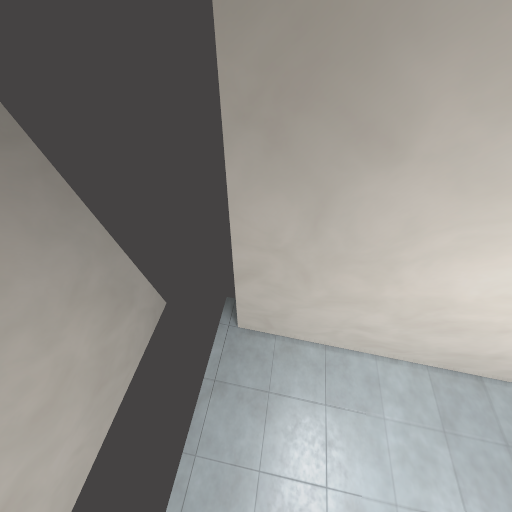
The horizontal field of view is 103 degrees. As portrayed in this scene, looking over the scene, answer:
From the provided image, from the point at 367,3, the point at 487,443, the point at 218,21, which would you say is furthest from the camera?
the point at 487,443

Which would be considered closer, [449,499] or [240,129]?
[240,129]

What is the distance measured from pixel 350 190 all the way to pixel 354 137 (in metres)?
0.157

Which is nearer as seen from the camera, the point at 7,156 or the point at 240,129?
the point at 240,129

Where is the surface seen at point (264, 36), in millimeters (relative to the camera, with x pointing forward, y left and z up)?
(392, -16, 423)

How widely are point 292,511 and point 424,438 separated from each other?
1199mm

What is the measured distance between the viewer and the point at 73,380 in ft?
3.942

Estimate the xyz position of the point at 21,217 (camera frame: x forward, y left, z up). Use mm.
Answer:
(817, 941, 154)

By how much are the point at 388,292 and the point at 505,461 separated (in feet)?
6.689

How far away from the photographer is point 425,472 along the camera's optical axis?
5.144ft

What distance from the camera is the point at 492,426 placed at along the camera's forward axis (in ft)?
5.744

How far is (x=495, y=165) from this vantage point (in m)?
0.498

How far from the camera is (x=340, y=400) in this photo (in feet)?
5.907

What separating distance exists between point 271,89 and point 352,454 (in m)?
2.366

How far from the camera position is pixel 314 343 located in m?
2.060

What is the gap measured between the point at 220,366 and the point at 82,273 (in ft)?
4.482

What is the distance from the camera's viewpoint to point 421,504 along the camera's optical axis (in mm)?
1472

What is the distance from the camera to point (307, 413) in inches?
68.37

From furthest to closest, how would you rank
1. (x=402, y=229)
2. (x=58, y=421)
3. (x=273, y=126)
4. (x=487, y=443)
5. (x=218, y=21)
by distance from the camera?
(x=487, y=443)
(x=58, y=421)
(x=402, y=229)
(x=273, y=126)
(x=218, y=21)

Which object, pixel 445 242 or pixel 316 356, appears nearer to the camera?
pixel 445 242

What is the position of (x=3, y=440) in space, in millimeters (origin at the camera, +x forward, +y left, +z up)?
(895, 1109, -811)

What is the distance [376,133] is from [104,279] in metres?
1.558

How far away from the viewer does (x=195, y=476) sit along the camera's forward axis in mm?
1494
